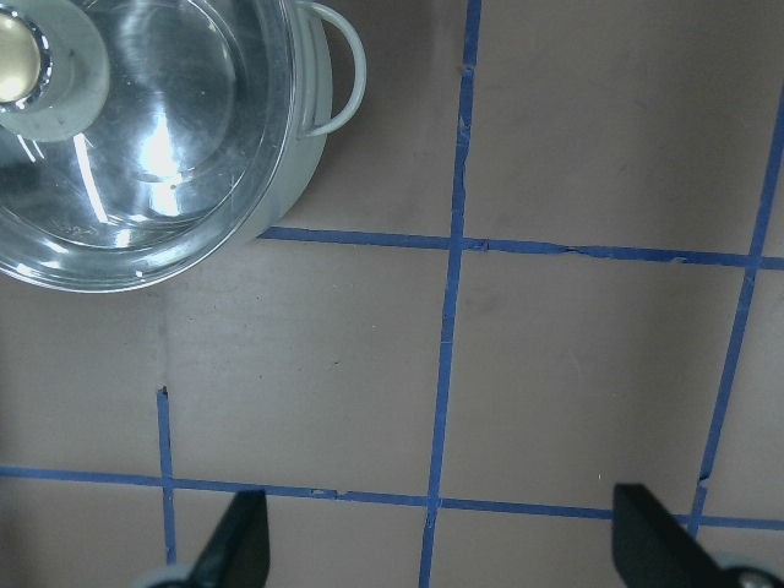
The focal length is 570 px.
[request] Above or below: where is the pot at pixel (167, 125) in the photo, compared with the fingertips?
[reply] above
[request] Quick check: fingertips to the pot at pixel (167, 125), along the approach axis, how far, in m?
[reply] 0.242 metres
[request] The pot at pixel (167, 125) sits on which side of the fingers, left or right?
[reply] left
